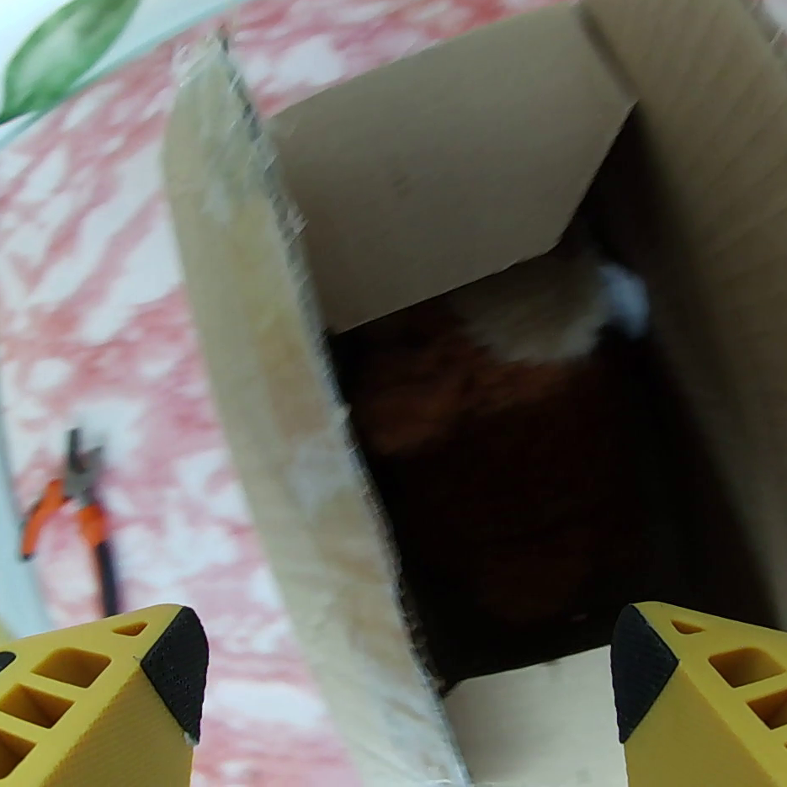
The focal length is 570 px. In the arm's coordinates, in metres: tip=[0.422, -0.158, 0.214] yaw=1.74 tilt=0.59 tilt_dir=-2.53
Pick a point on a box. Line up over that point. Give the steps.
Box: pixel (448, 166)
Going straight down, the gripper lands at: (487, 466)
Gap right in the picture ≈ 0.005 m, after correcting for the viewing angle (in raw pixels, the point is left of the landing spot)
Gap up in the picture ≈ 0.097 m
Picture right, in the arm's axes = (cos(yaw), sin(yaw)) = (cos(1.74), sin(1.74)) = (-0.168, 0.986)
Picture up, in the arm's axes = (-sin(yaw), cos(yaw)) = (-0.986, -0.168)
Move = gap right × picture right + gap up × picture up = 0.005 × (-0.168, 0.986) + 0.097 × (-0.986, -0.168) = (-0.096, -0.011) m
Goal = tip + move = (0.422, -0.158) + (-0.096, -0.011) = (0.326, -0.169) m
Length of the move = √((-0.096)² + (-0.011)²) = 0.097 m
Lined up to begin with (within 0.02 m)? 0.097 ≥ 0.02, so no
